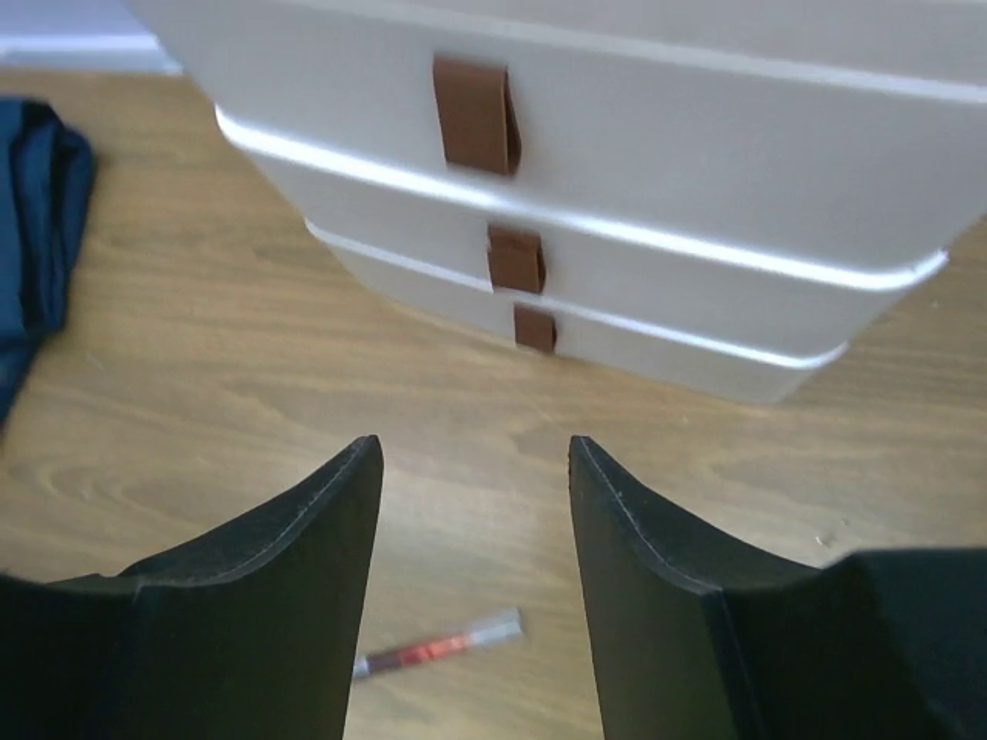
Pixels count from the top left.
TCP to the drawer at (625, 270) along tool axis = 9.5cm
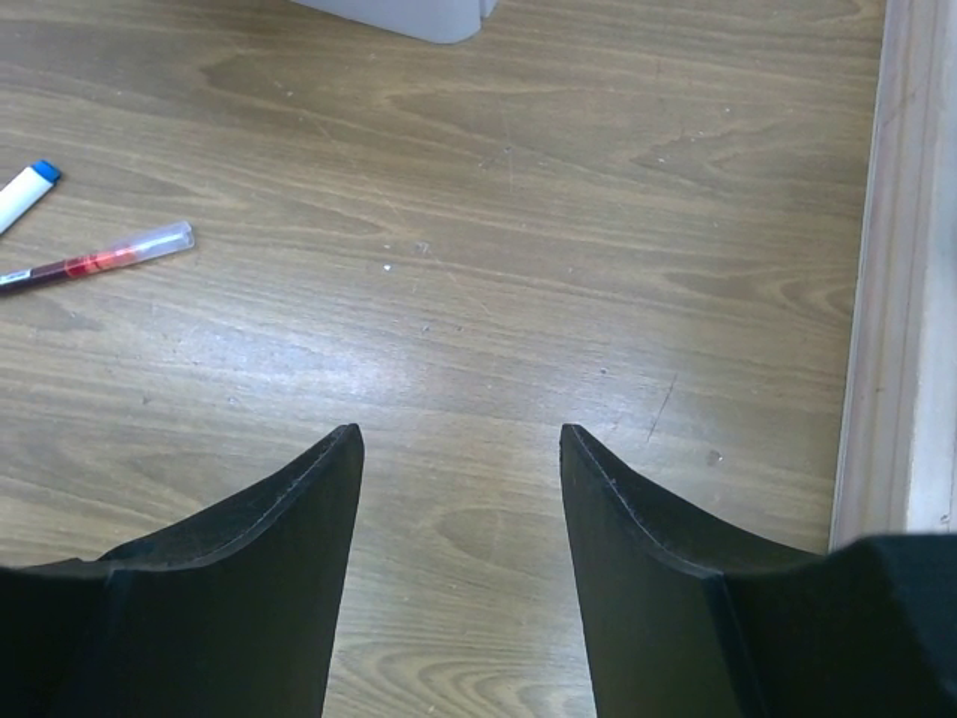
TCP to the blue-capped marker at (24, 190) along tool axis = 18.9cm
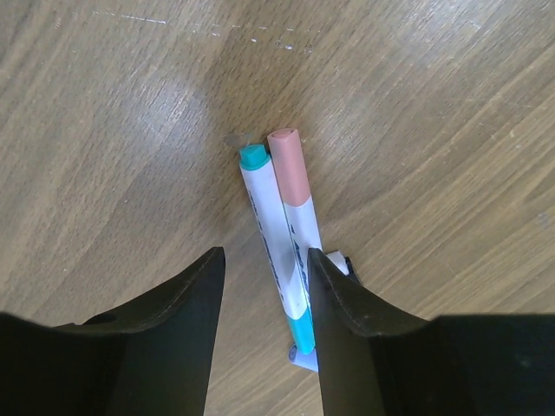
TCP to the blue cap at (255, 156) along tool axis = 2.1cm
